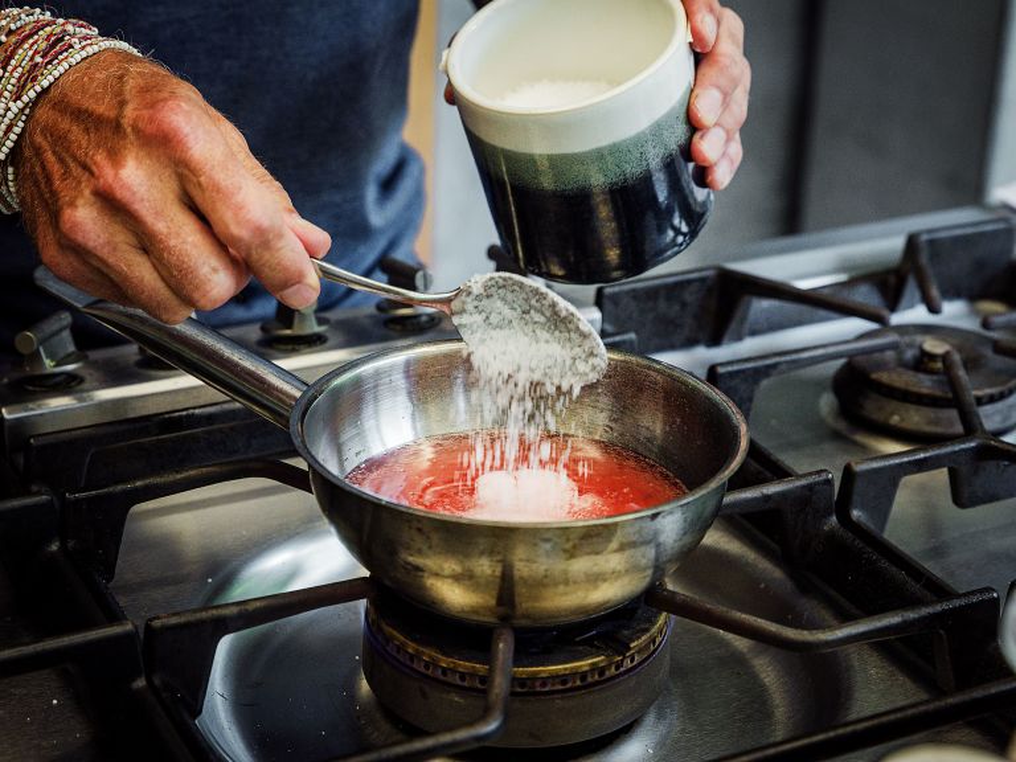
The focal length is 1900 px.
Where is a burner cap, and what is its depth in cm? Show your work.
Location: (541, 671)
Opposite edges: (364, 663), (663, 679)
Apparent size = sqrt((663 - 364)^2 + (679 - 663)^2) = 299 px
Real size: about 12.0 cm
Depth = focal length * real size / apparent size = 1900 * 12.0 / 299 = 76.3 cm
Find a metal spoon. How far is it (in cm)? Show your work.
Location: (507, 323)
Opposite edges: (314, 262), (605, 355)
Apparent size = sqrt((605 - 314)^2 + (355 - 262)^2) = 305 px
Real size: about 14.0 cm
Depth = focal length * real size / apparent size = 1900 * 14.0 / 305 = 87.2 cm
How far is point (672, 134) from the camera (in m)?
0.88
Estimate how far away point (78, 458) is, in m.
0.93
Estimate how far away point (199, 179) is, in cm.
79.5
